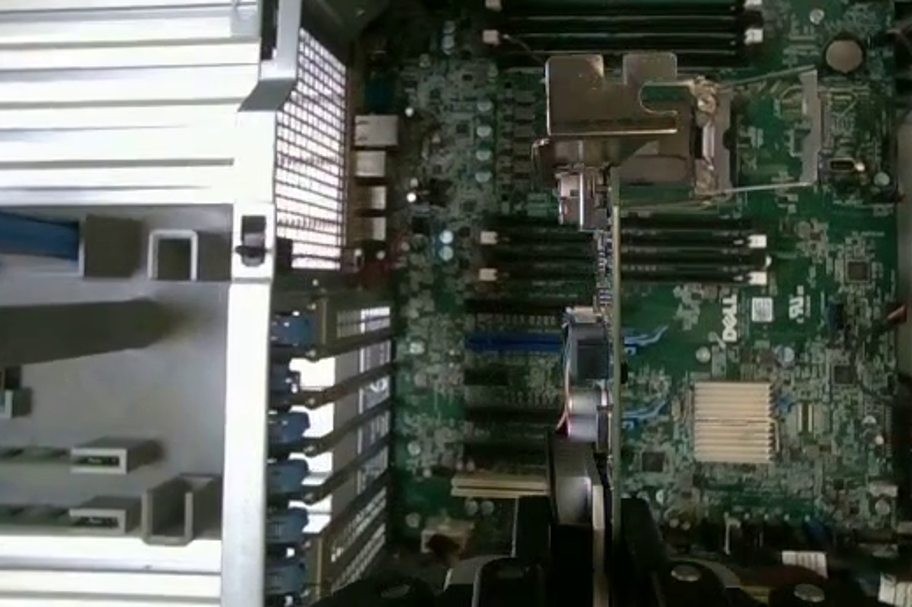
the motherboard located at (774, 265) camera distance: 392 millimeters.
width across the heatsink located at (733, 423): 46 millimeters.
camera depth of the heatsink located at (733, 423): 382 millimeters.
